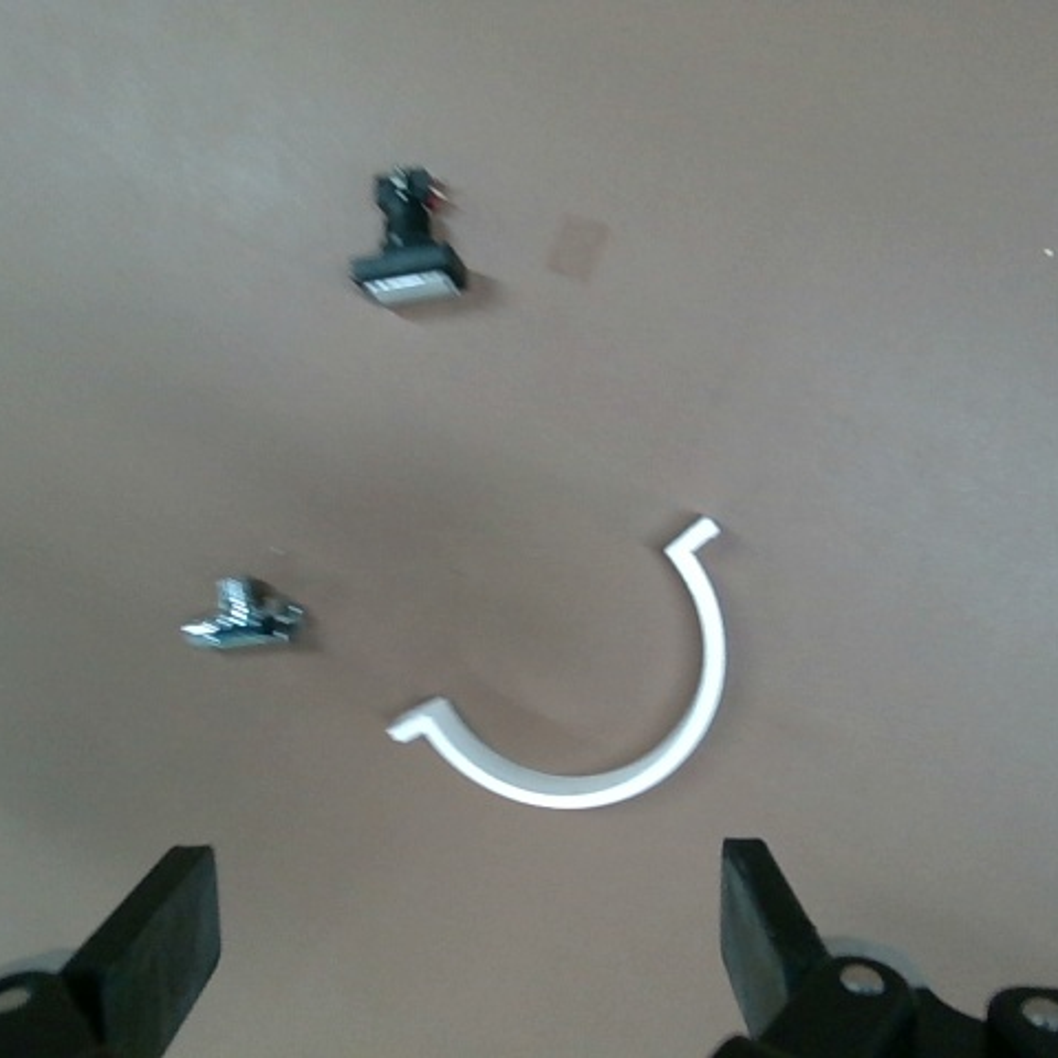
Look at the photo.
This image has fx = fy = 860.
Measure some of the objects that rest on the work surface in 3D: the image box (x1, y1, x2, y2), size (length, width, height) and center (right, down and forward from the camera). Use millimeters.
1. white curved plastic part: [388, 518, 727, 809], [191, 96, 18], [34, 86, 426] mm
2. shiny metal part: [181, 577, 304, 650], [62, 35, 17], [-152, 45, 456] mm

